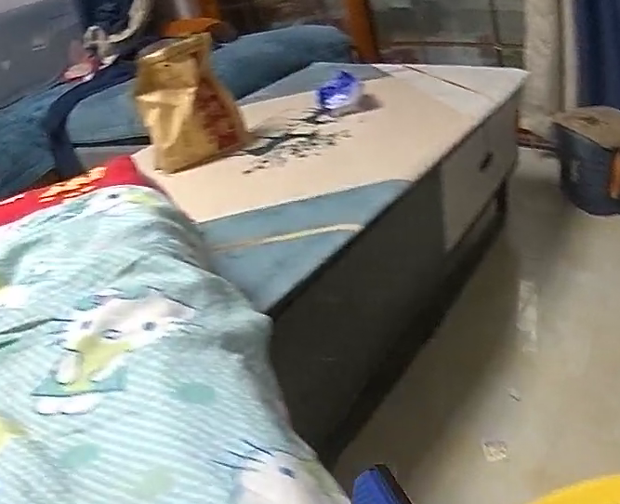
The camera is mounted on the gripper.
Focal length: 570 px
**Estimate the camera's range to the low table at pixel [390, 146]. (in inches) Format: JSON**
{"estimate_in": 40.7}

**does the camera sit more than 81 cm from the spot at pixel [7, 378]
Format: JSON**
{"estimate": false}

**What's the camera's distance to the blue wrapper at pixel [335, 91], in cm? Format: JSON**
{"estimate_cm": 125.6}

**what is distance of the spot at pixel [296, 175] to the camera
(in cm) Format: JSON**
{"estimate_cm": 97.5}

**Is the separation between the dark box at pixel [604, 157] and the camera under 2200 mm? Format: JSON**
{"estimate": true}

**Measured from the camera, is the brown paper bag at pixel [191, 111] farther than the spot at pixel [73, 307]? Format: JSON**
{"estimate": true}

